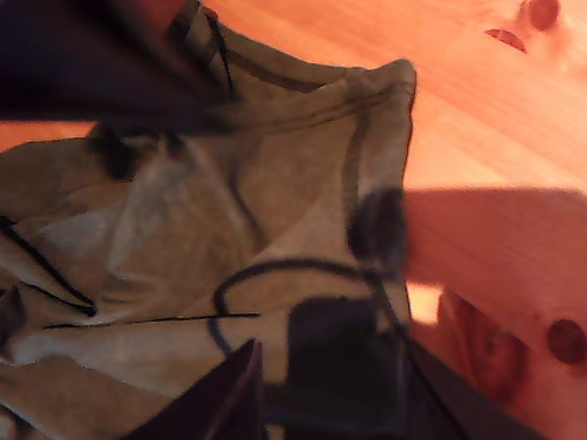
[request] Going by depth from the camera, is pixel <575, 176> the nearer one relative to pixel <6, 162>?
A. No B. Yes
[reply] B.
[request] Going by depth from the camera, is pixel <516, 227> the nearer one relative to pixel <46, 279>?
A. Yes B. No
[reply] A.
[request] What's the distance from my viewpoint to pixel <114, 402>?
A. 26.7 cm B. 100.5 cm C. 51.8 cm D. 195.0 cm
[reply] A.
